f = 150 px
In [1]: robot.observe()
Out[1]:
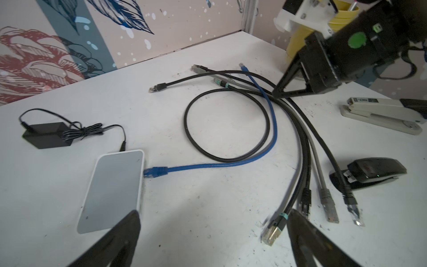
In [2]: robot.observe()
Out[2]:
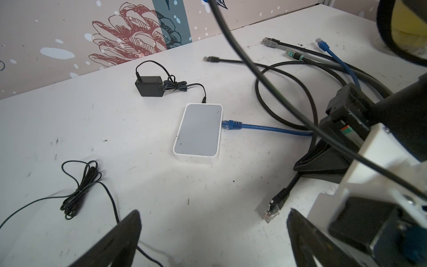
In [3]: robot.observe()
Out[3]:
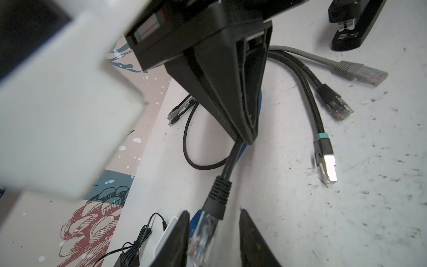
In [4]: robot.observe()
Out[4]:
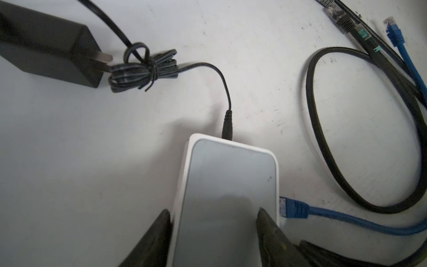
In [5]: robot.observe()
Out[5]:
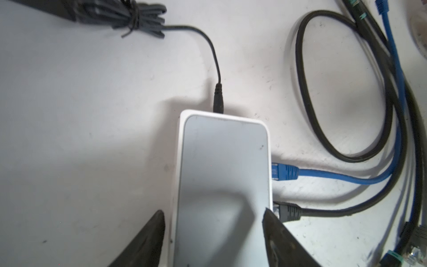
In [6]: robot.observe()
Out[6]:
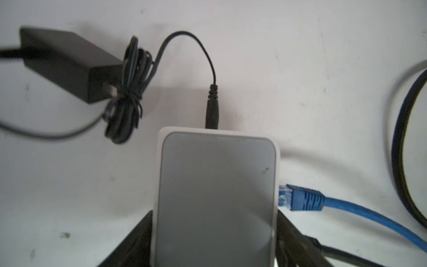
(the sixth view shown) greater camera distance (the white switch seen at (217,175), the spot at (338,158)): spot at (338,158)
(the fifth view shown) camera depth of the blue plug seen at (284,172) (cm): 12.4
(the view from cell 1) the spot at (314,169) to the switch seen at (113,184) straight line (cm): 31.7
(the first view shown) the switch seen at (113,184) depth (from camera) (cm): 20.7
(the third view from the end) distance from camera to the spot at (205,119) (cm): 12.5
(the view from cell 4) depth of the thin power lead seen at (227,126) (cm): 11.6
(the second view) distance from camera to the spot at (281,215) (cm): 18.6
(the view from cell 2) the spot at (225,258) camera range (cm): 16.6
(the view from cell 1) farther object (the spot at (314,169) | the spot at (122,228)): spot at (314,169)
